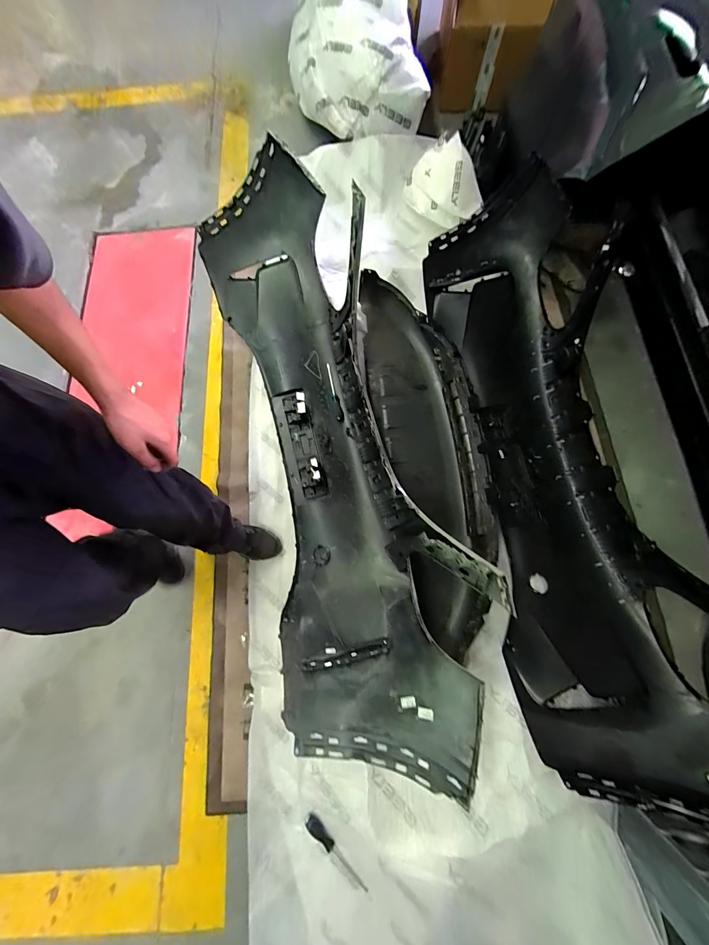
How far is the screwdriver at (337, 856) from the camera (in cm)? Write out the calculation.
Edge pixels: (310, 812), (364, 892)
True size across the view ~ 29.2 cm
Size in the image = sqrt((364 - 310)**2 + (892 - 812)**2) = 97 px
Focal length ~ 310 px
Depth = focal length * true size / size in the image = 310 * 29.2 / 97 = 93.3 cm
